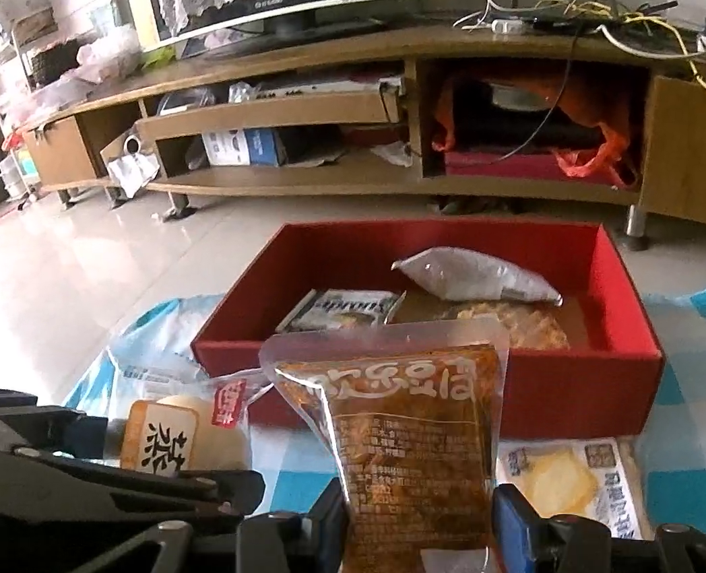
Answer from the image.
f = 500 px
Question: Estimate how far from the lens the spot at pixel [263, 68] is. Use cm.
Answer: 89.5 cm

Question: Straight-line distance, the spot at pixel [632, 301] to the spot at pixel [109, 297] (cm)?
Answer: 109.5 cm

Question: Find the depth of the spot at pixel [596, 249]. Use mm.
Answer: 390 mm

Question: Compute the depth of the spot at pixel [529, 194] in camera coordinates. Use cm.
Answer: 84.1 cm

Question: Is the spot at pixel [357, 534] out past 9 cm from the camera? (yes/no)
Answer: yes

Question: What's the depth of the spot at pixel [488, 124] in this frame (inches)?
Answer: 33.5 in

